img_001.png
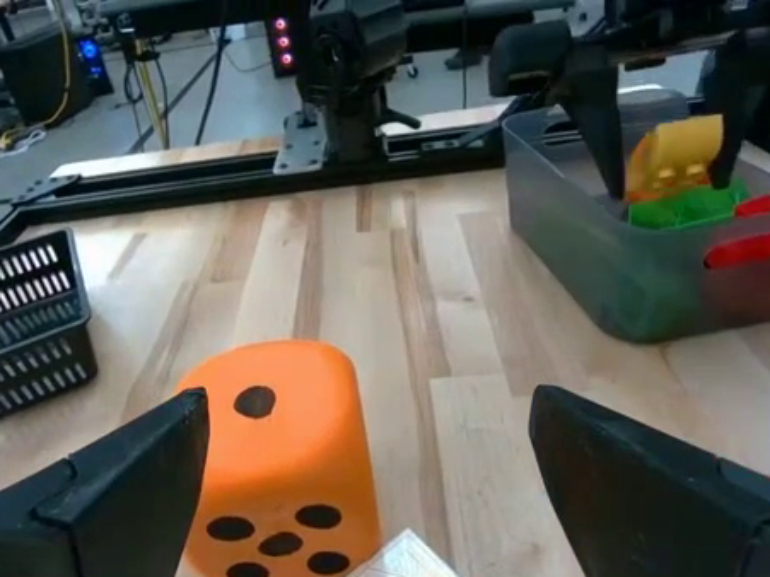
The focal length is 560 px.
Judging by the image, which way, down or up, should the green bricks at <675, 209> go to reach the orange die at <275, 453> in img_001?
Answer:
down
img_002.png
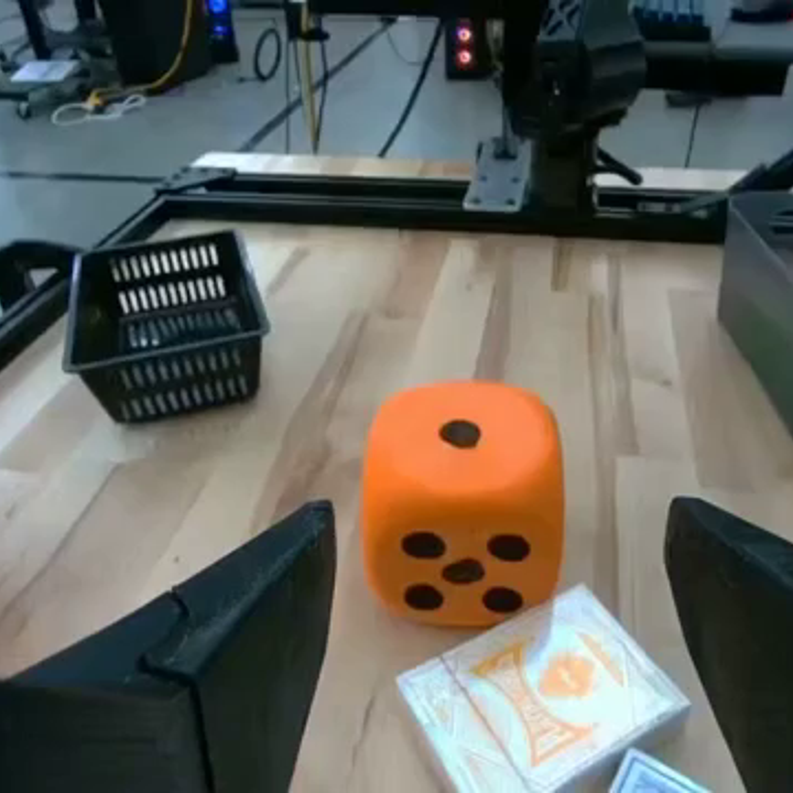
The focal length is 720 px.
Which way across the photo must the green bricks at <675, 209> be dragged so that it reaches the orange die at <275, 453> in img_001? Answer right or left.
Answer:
left
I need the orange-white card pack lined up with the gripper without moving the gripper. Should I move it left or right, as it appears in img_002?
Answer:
left
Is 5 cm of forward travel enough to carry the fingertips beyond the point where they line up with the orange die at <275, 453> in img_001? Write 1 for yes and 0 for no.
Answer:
0
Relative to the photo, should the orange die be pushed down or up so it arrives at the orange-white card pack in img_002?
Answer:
down
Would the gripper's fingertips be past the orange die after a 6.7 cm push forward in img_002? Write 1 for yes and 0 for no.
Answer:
0
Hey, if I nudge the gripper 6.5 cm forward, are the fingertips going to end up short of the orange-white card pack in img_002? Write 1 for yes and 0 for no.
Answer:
1
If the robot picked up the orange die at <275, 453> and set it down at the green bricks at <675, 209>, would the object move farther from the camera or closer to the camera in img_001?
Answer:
farther
